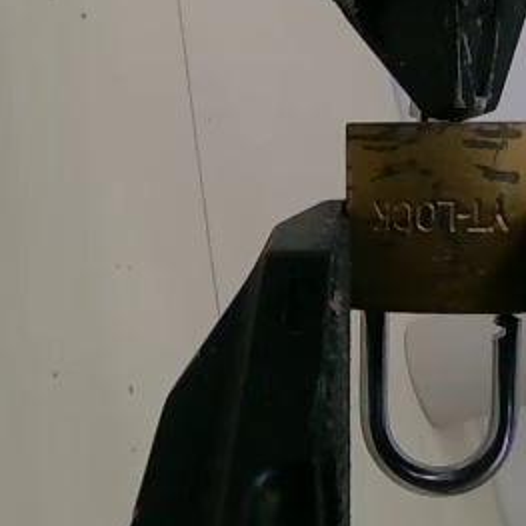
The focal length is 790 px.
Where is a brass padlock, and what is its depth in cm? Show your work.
Position in the image: (441, 195)
Opposite edges: (443, 122), (443, 310)
Apparent span = 310 - 122 = 188 px
True span: about 2.3 cm
Distance = focal length * true span / apparent span = 790 * 2.3 / 188 = 9.7 cm
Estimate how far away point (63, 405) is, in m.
0.209
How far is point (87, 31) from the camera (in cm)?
28.2
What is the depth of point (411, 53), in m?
0.097
